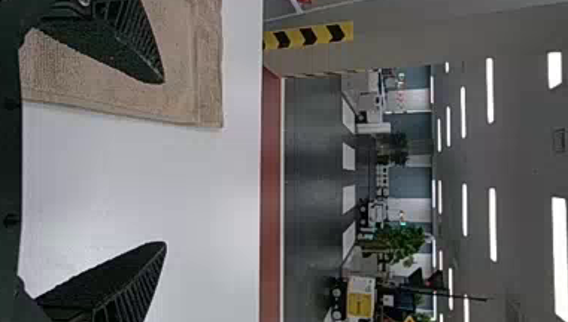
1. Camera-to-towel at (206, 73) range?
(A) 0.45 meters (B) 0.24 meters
(A)
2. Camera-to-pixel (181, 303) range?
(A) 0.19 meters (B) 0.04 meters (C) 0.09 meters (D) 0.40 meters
(D)
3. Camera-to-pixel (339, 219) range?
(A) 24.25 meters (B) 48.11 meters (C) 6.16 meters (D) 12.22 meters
(C)
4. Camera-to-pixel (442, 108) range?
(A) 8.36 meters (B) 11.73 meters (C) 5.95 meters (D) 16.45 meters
(A)
